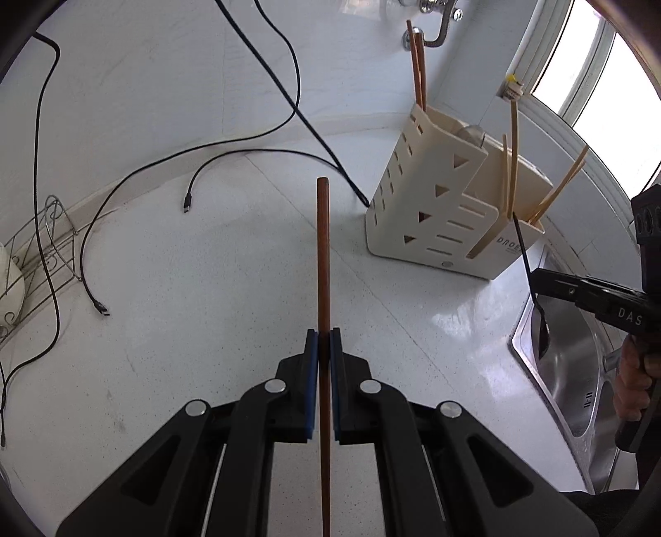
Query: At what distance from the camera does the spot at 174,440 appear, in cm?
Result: 5.0
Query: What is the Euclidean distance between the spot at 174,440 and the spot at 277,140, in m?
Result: 0.439
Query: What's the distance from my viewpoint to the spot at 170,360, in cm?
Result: 19.0
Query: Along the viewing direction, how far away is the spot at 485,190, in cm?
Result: 24.1
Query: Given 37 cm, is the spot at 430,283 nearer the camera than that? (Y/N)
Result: Y.
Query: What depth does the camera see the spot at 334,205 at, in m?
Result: 0.334
